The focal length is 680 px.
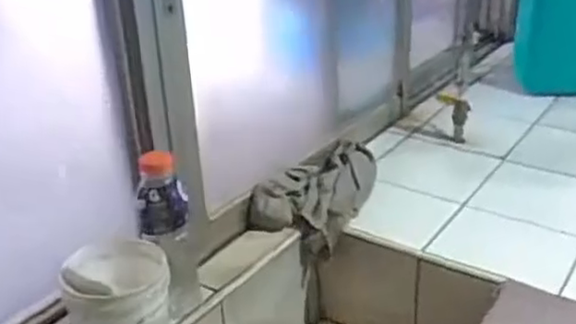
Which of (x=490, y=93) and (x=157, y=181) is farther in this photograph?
(x=490, y=93)

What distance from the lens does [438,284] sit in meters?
1.00

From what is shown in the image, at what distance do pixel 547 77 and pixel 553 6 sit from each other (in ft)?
0.50

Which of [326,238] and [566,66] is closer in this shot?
[326,238]

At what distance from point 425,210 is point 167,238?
0.43 meters

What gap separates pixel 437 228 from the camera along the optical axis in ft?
3.43

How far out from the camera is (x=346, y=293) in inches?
41.90

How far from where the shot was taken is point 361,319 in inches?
42.59

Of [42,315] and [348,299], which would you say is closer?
[42,315]

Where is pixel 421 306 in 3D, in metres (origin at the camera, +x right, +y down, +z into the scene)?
(0.204, 0.219, 1.030)

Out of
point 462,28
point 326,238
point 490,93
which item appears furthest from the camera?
point 462,28

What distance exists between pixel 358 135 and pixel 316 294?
1.240ft

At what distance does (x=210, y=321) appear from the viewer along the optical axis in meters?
0.91

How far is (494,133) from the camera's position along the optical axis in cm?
134.1

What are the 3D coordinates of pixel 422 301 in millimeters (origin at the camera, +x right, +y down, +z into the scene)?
(204, 211, 1024)

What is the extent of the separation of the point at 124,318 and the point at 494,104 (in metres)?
0.92

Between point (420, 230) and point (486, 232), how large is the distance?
0.11 meters

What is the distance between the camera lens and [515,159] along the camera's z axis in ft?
4.03

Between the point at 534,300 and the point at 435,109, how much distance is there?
2.045 feet

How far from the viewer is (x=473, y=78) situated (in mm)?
1658

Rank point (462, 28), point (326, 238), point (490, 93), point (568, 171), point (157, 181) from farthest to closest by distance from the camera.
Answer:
1. point (462, 28)
2. point (490, 93)
3. point (568, 171)
4. point (326, 238)
5. point (157, 181)

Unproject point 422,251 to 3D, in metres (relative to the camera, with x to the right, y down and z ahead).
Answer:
(0.202, 0.134, 1.013)

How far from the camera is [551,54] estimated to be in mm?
1426
